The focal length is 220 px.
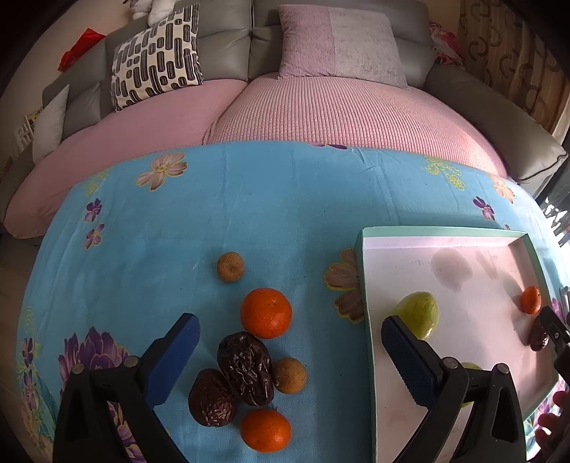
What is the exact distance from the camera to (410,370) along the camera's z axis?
0.075 meters

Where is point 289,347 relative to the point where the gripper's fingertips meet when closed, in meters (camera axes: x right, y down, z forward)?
(0.001, 0.041, 0.030)

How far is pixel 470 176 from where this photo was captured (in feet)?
0.885

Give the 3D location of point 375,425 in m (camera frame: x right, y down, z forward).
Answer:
(0.058, 0.117, 0.103)

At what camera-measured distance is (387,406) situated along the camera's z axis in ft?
0.420

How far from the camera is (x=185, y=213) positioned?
230 mm

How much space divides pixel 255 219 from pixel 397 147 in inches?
11.39

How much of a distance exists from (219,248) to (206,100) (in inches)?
20.11

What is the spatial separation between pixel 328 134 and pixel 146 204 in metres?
0.303

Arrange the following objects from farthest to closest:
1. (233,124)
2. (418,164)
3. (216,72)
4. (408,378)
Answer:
(216,72) > (233,124) > (418,164) > (408,378)

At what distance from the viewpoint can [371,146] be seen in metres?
0.327

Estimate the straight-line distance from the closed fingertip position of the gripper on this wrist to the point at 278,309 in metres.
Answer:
0.023

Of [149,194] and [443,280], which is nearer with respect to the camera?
[443,280]

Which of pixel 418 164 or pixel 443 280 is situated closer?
pixel 443 280

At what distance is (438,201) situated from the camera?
23.5 centimetres

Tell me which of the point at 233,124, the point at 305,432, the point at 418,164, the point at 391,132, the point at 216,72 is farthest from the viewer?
the point at 216,72

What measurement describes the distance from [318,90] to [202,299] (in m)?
0.491

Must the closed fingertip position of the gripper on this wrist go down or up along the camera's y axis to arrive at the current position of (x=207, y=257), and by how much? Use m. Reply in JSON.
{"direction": "up", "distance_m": 0.028}

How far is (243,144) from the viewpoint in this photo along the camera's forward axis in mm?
291

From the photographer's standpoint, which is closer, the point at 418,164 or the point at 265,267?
the point at 265,267

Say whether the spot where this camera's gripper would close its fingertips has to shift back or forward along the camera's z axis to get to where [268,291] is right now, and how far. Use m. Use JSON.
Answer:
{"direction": "forward", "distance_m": 0.029}

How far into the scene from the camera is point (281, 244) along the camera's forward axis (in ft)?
0.685

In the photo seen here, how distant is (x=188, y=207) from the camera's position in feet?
0.769

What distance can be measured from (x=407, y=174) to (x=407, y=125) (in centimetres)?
17.9

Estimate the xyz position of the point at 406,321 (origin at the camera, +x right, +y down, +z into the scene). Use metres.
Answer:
(0.083, 0.050, 0.133)

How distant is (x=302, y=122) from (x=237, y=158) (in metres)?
0.154

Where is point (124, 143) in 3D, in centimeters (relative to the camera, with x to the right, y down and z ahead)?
(-39.1, -25.7, 36.4)
